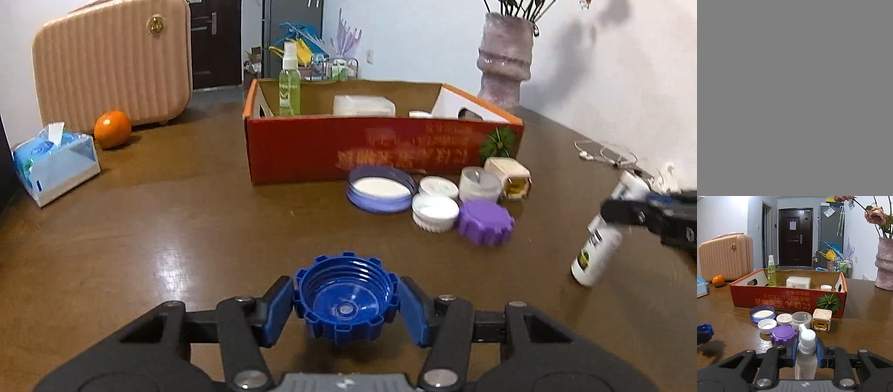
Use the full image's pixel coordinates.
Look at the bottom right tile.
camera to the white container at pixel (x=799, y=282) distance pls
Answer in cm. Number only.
50.5
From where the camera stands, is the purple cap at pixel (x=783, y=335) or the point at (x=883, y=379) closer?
point at (x=883, y=379)
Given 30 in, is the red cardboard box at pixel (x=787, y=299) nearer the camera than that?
yes
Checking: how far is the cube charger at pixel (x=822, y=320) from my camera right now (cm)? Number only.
27.9
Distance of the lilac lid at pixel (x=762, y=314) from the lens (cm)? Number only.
35.2
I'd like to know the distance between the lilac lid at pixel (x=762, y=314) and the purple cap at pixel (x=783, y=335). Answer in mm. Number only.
118
